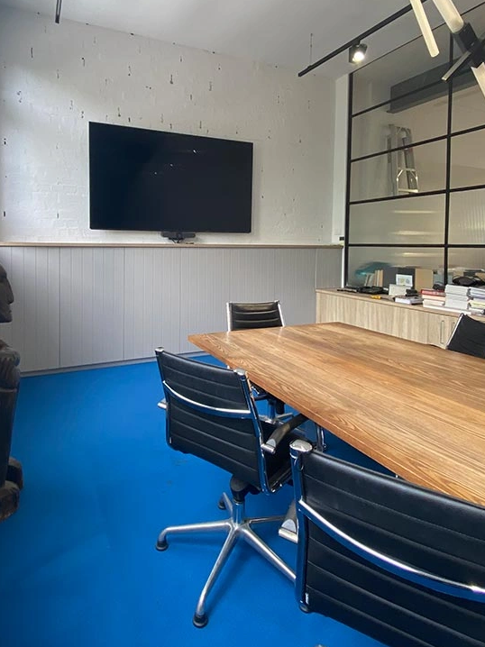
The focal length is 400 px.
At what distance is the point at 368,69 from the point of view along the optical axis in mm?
4515

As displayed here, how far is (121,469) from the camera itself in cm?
236

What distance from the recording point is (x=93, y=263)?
3905 mm

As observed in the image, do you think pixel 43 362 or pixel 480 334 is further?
pixel 43 362

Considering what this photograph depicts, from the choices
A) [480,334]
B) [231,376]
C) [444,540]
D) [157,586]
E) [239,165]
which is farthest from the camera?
[239,165]

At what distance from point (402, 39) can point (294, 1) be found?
1.46 m

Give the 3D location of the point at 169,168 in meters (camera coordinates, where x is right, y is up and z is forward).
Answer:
(-0.82, 1.75, 4.13)

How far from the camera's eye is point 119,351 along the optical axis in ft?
13.7

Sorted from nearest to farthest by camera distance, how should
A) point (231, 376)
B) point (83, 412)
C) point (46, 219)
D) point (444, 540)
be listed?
point (444, 540), point (231, 376), point (83, 412), point (46, 219)

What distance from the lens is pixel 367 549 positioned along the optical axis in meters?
0.86

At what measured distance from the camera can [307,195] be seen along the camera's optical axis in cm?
511

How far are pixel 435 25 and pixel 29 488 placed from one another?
525 cm

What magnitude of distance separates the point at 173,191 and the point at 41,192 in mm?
1363

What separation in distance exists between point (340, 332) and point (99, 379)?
2317 millimetres

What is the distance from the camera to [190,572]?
1.70 m

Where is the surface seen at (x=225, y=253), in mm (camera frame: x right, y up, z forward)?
(-213, 862, 4614)

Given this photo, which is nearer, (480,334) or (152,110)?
(480,334)

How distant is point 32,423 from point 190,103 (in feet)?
11.8

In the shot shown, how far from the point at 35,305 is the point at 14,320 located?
23 centimetres

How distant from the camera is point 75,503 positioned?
2.06m

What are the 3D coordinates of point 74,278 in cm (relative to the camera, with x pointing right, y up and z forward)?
(-170, 47, 383)

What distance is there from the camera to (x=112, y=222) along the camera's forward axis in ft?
13.0

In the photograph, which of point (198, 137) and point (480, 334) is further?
point (198, 137)
